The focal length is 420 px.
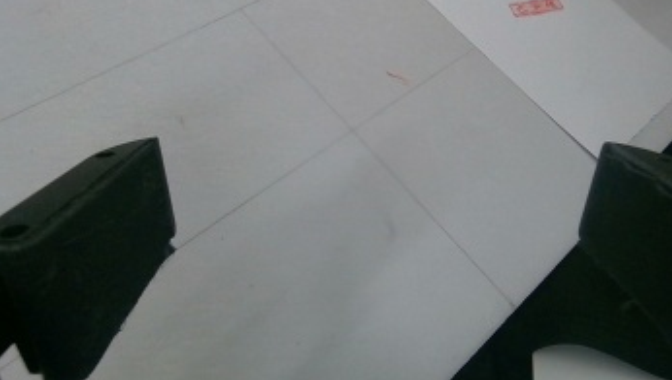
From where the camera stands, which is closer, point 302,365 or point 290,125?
point 302,365

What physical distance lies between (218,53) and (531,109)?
0.541 feet

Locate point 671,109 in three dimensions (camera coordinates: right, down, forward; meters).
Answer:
(0.193, -0.046, 0.235)

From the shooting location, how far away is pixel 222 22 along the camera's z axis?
22.0cm

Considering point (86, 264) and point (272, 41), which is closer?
point (86, 264)

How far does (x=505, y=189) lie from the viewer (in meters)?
0.201

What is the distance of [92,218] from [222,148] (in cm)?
12.7

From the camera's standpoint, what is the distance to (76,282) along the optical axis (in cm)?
6.4

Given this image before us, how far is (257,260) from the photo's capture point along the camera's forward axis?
6.79 inches

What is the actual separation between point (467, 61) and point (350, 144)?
87 mm

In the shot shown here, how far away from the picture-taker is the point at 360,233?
0.183m

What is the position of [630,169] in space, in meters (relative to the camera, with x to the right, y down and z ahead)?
(0.054, -0.004, 0.076)

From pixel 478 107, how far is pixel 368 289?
4.46 inches

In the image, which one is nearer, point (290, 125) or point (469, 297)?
point (469, 297)

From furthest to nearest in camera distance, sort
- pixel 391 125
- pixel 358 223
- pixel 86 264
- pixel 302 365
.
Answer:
pixel 391 125, pixel 358 223, pixel 302 365, pixel 86 264

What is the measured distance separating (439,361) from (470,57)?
0.526 ft

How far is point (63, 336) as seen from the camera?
62 mm

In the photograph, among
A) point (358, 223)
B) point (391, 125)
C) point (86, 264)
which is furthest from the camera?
point (391, 125)

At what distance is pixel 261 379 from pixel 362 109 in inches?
5.06

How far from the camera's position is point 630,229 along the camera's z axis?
0.077 meters

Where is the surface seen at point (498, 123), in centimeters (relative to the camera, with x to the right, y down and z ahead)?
(8.4, -3.5, 21.6)

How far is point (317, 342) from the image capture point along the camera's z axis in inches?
6.40

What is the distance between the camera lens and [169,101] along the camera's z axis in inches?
7.76
